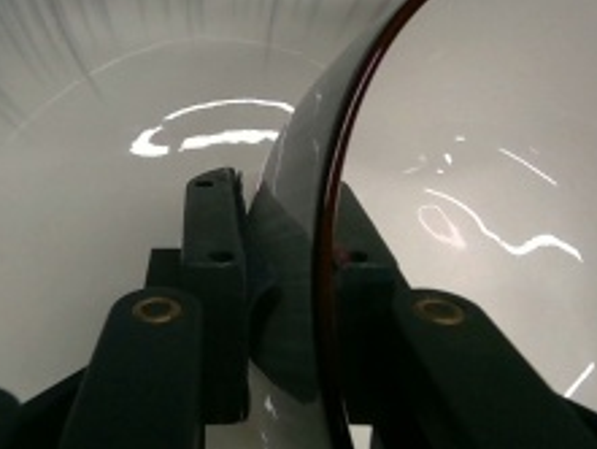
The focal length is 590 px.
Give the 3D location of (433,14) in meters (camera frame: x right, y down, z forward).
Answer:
(0.030, -0.047, 0.134)

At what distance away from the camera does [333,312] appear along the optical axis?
0.082 metres

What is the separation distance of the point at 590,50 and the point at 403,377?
13.1 centimetres

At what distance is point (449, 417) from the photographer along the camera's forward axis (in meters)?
0.065

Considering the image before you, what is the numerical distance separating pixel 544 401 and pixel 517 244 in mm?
139

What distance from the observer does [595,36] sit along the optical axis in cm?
16.4

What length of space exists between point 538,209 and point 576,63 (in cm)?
4.5

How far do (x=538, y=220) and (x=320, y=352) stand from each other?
5.39 inches

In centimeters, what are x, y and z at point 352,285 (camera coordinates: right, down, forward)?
(0.7, 0.8, 8.3)

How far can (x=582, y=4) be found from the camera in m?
0.150

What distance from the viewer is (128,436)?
57 millimetres

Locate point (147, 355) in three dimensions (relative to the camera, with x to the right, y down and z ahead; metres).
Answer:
(-0.018, 0.015, 0.068)

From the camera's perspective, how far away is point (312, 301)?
0.082 meters

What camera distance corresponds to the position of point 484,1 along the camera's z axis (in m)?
0.136

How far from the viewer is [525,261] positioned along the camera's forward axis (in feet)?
0.650

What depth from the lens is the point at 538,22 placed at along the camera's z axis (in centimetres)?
15.4
